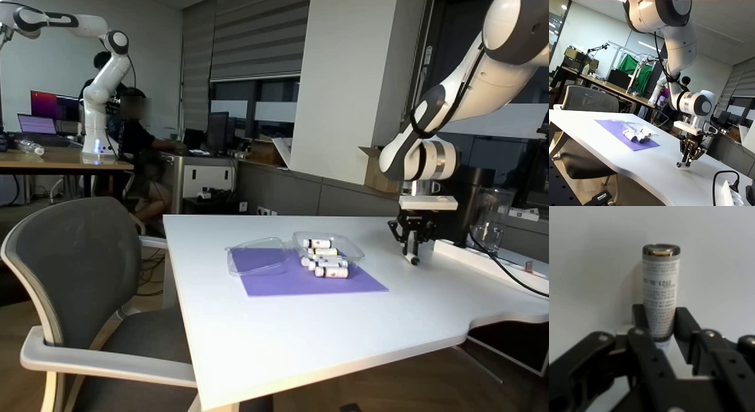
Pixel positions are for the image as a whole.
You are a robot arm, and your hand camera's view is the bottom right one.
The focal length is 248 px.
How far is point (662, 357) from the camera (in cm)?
9.9
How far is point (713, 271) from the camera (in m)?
0.176
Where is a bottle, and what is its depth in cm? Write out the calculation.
Position in the image: (660, 287)
Edge pixels: (642, 292), (676, 294)
Apparent span = √((676 − 642)² + (294 − 292)²) = 34 px
True span ≈ 2.2 cm
Distance from the camera = focal length × true span / apparent span = 248 × 2.2 / 34 = 16.0 cm
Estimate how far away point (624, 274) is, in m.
0.184
